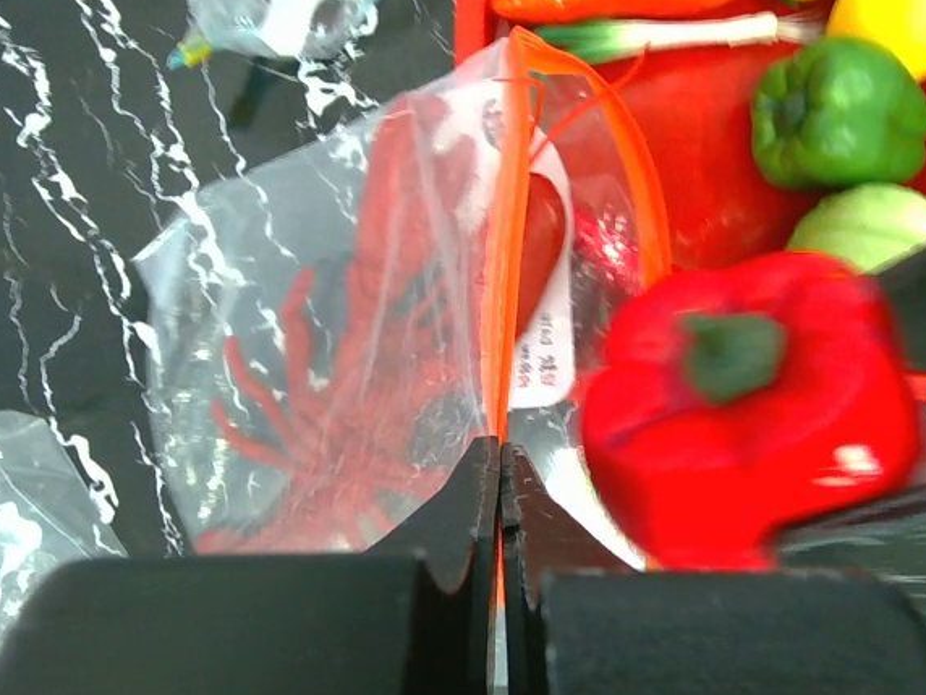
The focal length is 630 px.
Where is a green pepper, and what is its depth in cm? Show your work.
Location: (841, 114)
Edges: (839, 37), (845, 184)
Span in the image = sqrt((845 - 839)^2 + (184 - 37)^2) = 147 px
True span ≈ 7.2 cm
Depth = focal length * true span / span in the image = 630 * 7.2 / 147 = 30.9 cm
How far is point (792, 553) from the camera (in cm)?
11.3
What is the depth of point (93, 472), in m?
0.355
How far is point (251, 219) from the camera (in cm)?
36.3
